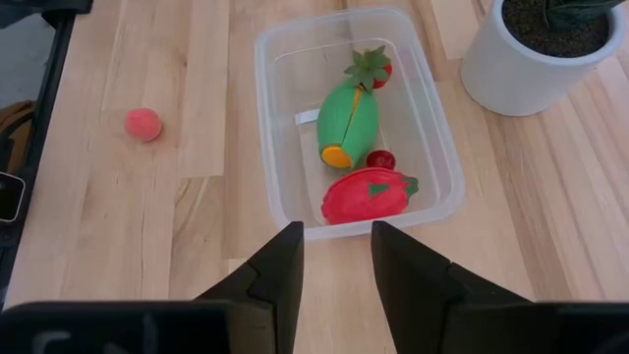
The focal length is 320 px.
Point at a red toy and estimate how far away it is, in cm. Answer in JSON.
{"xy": [368, 196], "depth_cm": 23.3}
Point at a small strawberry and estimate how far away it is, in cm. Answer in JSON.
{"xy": [370, 70], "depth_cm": 26.5}
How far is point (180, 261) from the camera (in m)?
0.276
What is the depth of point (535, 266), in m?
0.255
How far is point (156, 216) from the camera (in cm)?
29.1
